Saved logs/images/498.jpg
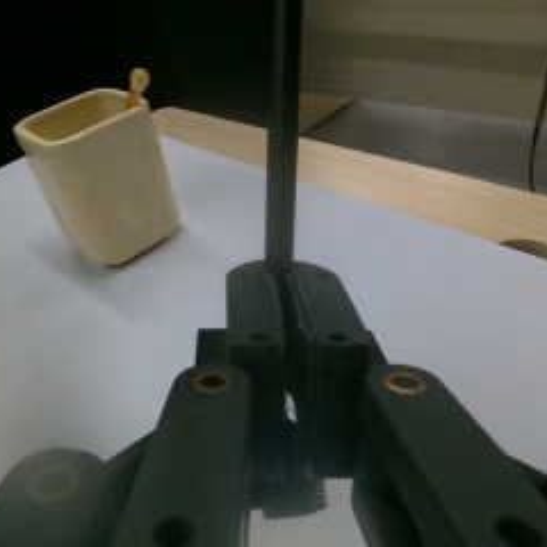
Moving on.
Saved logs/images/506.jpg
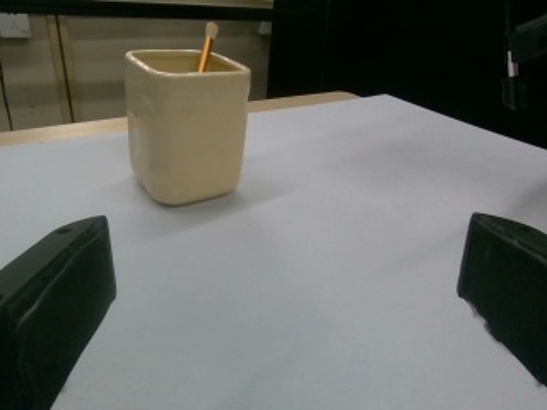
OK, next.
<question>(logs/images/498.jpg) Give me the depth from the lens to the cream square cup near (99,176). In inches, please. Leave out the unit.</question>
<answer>13.4</answer>
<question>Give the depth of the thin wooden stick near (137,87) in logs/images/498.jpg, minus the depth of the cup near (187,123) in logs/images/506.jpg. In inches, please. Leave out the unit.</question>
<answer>2.5</answer>
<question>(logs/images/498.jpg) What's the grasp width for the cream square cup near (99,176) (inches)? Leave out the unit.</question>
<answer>3.6</answer>
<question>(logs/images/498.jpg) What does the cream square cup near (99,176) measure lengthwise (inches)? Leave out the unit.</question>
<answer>5.1</answer>
